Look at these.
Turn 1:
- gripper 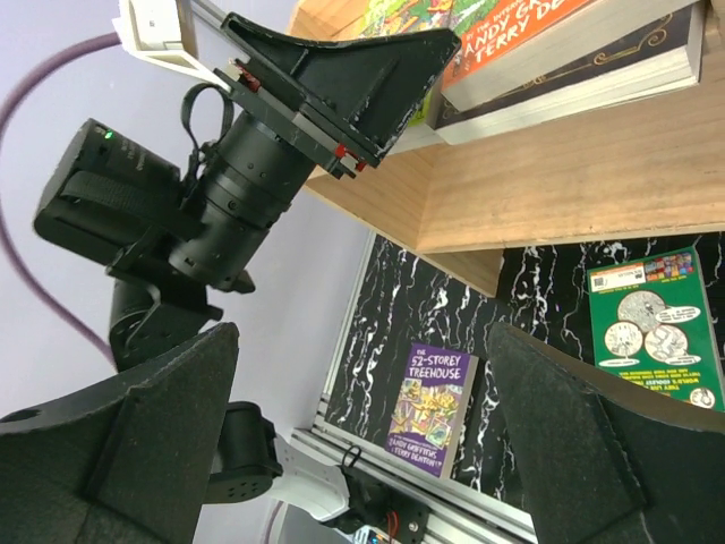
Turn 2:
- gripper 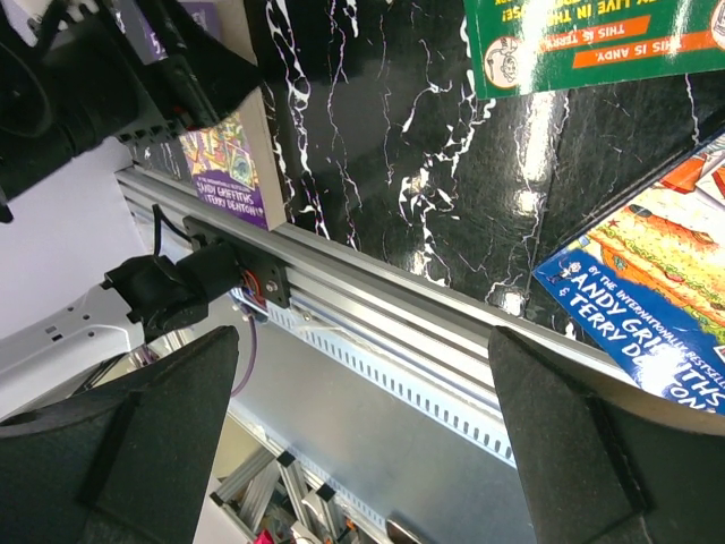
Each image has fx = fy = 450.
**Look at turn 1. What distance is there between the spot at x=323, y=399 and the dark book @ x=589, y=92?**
86.9 centimetres or so.

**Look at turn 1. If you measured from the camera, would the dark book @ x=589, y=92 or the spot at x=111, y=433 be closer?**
Should be the spot at x=111, y=433.

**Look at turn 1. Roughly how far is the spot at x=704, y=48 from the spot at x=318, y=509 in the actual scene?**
I'd say 64.7 centimetres.

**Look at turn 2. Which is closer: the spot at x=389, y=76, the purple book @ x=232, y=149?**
The spot at x=389, y=76 is closest.

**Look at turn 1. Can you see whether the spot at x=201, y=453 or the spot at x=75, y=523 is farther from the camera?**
The spot at x=201, y=453 is farther.

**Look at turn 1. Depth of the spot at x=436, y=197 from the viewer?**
Approximately 61.9 centimetres.

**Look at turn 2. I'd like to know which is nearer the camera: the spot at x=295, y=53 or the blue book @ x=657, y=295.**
Should be the blue book @ x=657, y=295.

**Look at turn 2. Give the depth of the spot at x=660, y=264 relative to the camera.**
The depth is 21.2 centimetres.

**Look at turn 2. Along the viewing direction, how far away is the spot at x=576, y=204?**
Estimated at 25.0 centimetres.

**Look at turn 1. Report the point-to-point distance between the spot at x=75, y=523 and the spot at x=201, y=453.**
Approximately 4.8 centimetres.

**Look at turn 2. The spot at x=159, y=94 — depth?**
29.0 centimetres, roughly.

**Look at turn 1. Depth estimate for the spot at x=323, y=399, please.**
About 98.6 centimetres.

